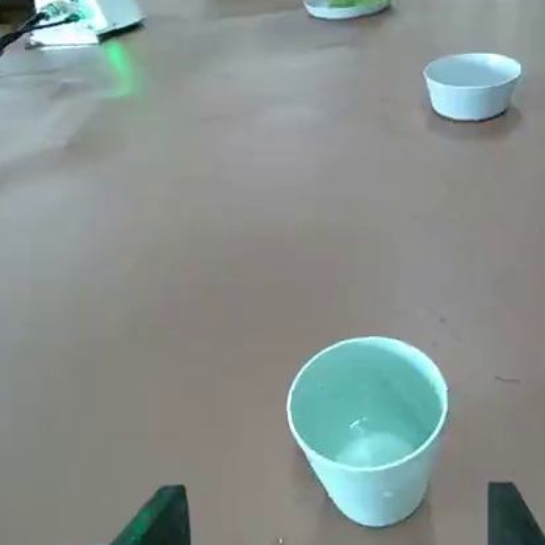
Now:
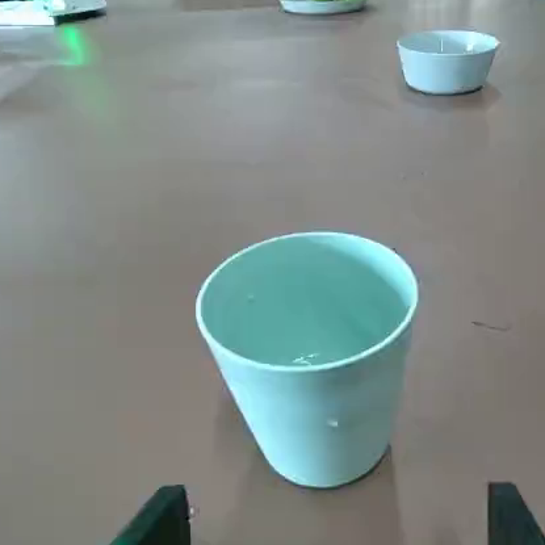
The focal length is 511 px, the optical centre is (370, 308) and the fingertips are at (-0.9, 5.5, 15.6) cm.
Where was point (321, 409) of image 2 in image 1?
[380, 487]
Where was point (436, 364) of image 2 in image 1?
[464, 417]
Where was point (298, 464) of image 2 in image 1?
[362, 513]
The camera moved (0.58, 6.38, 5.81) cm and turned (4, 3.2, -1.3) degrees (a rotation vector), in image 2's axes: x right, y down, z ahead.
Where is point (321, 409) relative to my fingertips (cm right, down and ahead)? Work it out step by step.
Match in image 1: (380, 487)
Lens distortion: small
Without the rotation = (380, 487) rotated by (-4, -3.2, 1.3) degrees = (347, 528)
Shift in y = 528 - 409 = 119 px
Pixels from centre = 528 - 308 = 220 px
Depth = (focal length · move down - pixels from centre · move ahead) / shift = (511 · 6.38 - 220 · 5.81) / 119 = (3260.18 - 1278.2) / 119 = 1981.98 / 119 = 16.7 cm
Right of the camera = (x - centre x) · depth / focal length = (321 - 370) · 16.7 / 511 = -1.6 cm
Down from the camera = (y - centre y) · depth / focal length = (409 - 308) · 16.7 / 511 = 3.3 cm
From the fingertips = (right, down, depth) - fingertips = (-1.6, 3.3, 16.7) - (-0.9, 5.5, 15.6) = (-0.7, -2.2, 1.1) cm
Would closing now pinch that exact spot? no
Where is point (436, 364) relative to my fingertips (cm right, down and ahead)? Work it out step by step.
Match in image 1: (464, 417)
Lens distortion: small
Without the rotation = (464, 417) rotated by (-4, -3.2, 1.3) degrees = (433, 456)
Shift in y = 456 - 364 = 92 px
Pixels from centre = 456 - 308 = 148 px
Depth = (focal length · move down - pixels from centre · move ahead) / shift = (511 · 6.38 - 148 · 5.81) / 92 = (3260.18 - 859.88) / 92 = 2400.3 / 92 = 26.1 cm
Right of the camera = (x - centre x) · depth / focal length = (436 - 370) · 26.1 / 511 = 3.4 cm
Down from the camera = (y - centre y) · depth / focal length = (364 - 308) · 26.1 / 511 = 2.9 cm
From the fingertips = (right, down, depth) - fingertips = (3.4, 2.9, 26.1) - (-0.9, 5.5, 15.6) = (4.3, -2.6, 10.5) cm
Would closing now pinch that exact spot? no
